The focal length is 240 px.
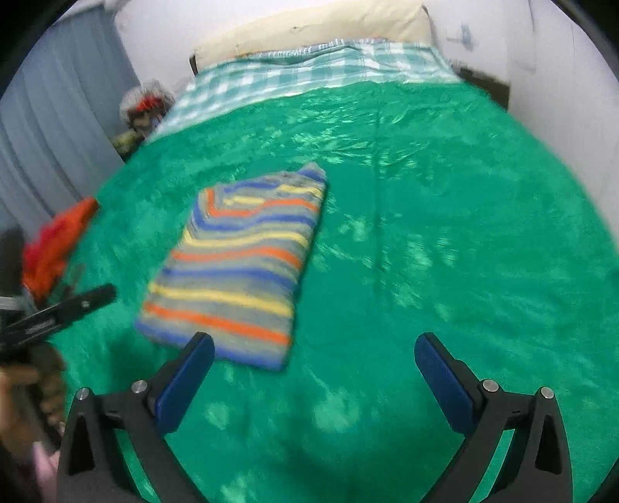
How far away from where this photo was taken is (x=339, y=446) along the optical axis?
138 mm

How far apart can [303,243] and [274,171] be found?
0.620 ft

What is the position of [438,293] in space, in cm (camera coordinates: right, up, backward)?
(11.1, -2.6, -18.8)

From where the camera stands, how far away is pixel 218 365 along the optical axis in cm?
19.8

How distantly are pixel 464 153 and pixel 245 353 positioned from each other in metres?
0.413

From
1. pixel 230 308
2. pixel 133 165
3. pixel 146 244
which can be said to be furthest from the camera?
pixel 133 165

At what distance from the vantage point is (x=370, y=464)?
0.122 meters

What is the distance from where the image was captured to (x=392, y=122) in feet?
1.331

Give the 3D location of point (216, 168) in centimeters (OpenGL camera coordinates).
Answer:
(-20.3, 20.3, -44.5)

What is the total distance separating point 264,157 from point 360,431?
44.2cm

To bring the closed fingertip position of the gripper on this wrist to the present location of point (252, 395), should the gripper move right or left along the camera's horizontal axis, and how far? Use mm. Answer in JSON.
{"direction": "left", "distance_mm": 52}

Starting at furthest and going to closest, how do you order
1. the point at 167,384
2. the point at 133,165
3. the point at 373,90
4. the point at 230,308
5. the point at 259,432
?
the point at 133,165, the point at 373,90, the point at 230,308, the point at 259,432, the point at 167,384

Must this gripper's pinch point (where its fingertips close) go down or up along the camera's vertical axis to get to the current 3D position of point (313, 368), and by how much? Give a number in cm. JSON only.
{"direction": "down", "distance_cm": 4.7}

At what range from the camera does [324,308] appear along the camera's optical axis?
20.7 centimetres

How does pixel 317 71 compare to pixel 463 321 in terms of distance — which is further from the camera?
pixel 317 71

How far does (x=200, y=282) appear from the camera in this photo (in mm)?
239

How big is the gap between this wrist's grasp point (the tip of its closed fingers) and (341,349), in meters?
0.066

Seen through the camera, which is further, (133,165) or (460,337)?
(133,165)

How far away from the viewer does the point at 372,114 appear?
0.454 meters

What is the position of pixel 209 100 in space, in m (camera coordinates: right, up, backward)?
(-0.622, 0.989, -1.079)

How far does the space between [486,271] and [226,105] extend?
1.297 meters

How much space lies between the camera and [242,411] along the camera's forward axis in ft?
0.554

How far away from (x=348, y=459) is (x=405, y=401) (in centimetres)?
6.1

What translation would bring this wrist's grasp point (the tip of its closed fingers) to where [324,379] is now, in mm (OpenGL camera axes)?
(9, -54, -43)

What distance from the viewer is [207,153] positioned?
53.1 cm

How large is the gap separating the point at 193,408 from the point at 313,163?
35.5 cm

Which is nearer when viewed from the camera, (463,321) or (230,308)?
(463,321)
